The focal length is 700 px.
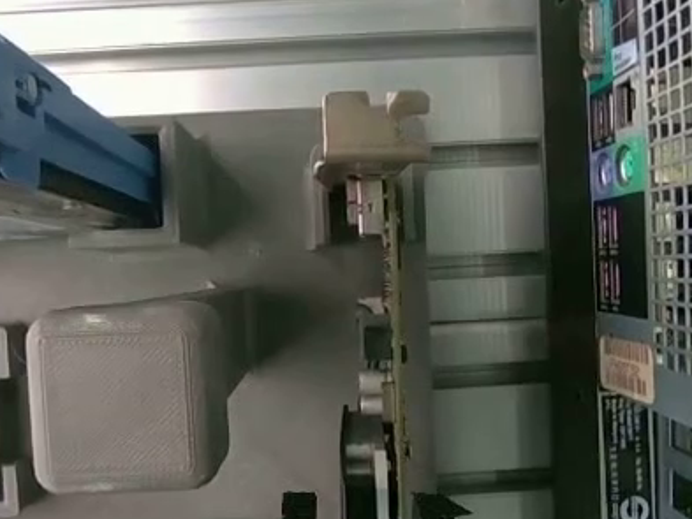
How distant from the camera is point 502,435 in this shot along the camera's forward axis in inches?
9.91

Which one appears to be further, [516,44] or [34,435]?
[516,44]

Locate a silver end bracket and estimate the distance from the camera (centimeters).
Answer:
(374,138), 12.6 centimeters

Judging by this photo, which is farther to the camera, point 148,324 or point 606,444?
point 606,444

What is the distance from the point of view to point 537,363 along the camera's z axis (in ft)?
0.829

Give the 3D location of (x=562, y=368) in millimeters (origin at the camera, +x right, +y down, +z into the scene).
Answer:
(74, 38, 237)

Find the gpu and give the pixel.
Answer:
(390, 328)

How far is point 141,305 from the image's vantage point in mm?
110

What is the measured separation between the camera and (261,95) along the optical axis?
0.827 ft

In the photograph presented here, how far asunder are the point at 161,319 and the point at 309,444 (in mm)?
150

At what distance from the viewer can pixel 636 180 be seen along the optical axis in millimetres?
203

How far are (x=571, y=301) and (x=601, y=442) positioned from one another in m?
0.050

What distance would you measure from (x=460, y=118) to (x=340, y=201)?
0.067 meters

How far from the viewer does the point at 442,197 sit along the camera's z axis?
253 millimetres

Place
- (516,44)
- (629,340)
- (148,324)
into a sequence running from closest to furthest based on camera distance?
(148,324) < (629,340) < (516,44)

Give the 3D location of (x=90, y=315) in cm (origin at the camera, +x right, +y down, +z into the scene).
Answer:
(-4.0, 0.9, 10.6)

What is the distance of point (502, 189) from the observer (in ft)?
0.831

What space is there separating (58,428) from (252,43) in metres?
0.181

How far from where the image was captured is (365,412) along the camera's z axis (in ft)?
0.587
